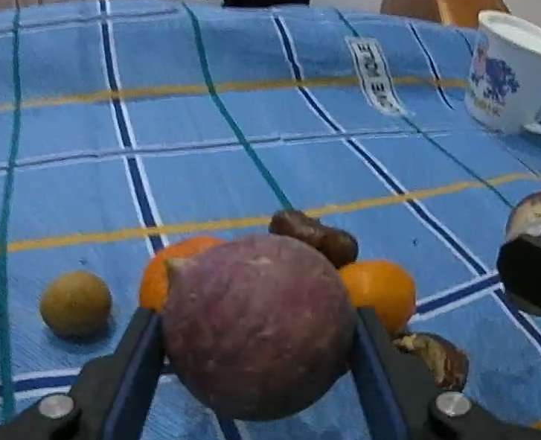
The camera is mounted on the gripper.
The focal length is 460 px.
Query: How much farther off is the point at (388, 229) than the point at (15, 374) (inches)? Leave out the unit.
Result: 3.9
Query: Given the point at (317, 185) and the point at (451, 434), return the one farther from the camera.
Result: point at (317, 185)
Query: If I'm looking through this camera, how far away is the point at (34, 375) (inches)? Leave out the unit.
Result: 6.0
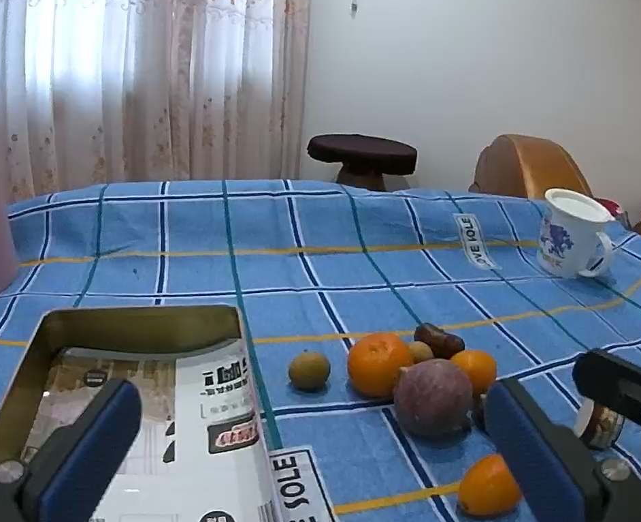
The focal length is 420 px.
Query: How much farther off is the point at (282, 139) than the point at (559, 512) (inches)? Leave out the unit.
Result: 92.4
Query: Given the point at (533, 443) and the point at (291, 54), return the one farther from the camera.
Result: point at (291, 54)
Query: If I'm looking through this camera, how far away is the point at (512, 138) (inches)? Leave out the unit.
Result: 59.8
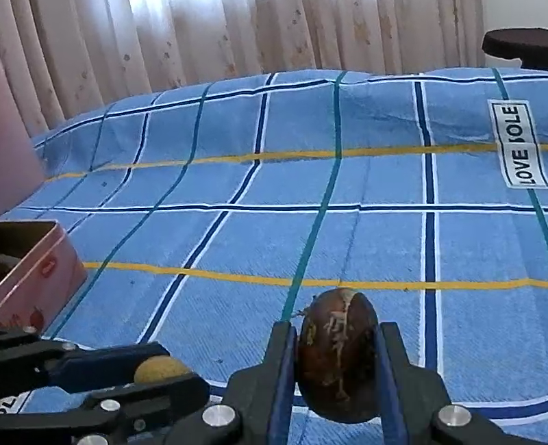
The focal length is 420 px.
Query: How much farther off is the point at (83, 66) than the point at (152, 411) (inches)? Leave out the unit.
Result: 34.6
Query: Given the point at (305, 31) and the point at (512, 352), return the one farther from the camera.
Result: point at (305, 31)
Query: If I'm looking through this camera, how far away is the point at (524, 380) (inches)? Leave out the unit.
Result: 5.7
